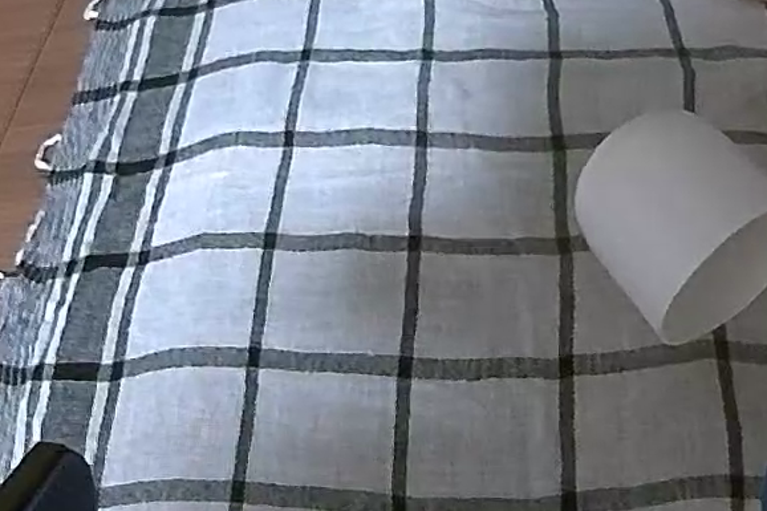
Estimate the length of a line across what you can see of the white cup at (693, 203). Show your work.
Physical span ≈ 6.2 cm
Opposite edges: (615, 282), (742, 155)
Apparent span = sqrt((742 - 615)^2 + (282 - 155)^2) = 180 px
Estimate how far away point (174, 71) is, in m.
0.408
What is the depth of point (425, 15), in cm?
40.9
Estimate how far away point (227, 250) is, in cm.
34.2
